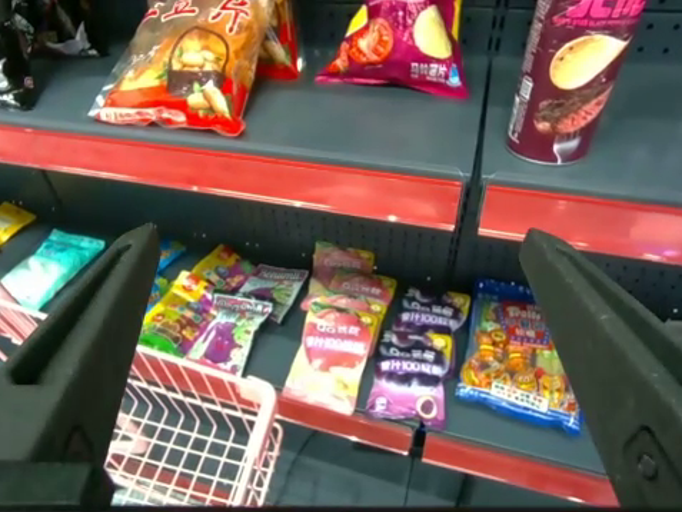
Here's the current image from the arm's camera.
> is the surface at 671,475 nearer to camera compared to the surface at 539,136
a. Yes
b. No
a
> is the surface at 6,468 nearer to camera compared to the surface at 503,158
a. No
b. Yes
b
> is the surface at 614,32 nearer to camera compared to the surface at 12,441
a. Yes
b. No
b
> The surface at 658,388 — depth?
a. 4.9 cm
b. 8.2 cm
b
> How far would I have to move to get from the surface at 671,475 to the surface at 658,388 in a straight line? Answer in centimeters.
1.4 cm
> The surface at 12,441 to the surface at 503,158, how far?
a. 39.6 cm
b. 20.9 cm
a
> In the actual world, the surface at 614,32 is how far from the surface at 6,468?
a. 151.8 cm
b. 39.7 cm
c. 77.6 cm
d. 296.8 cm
b
